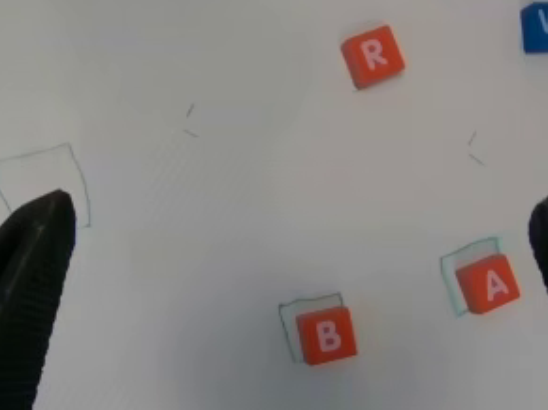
Input: Is the breadth of the orange-red block near (484, 277) smaller than 3 inches?
Output: yep
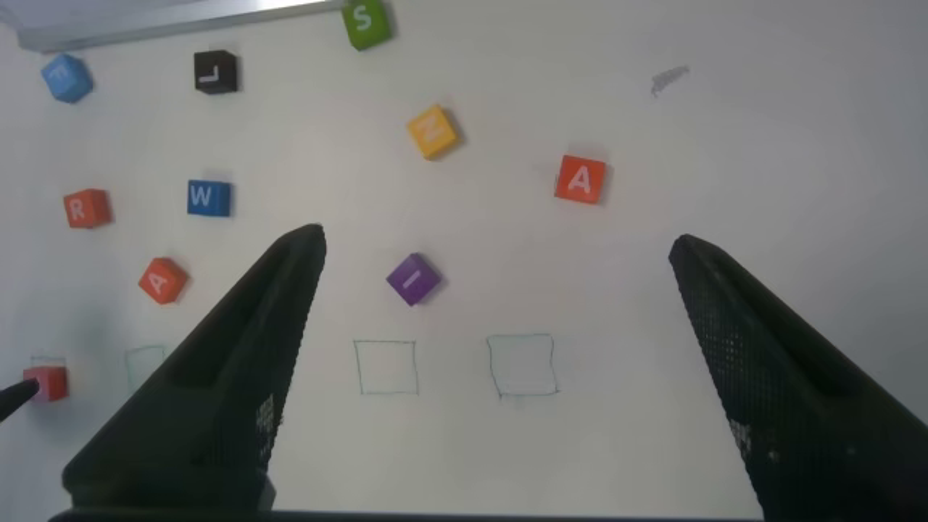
Input: Is the breadth of the purple block near (413, 277) smaller than 0.6 inches?
Output: nope
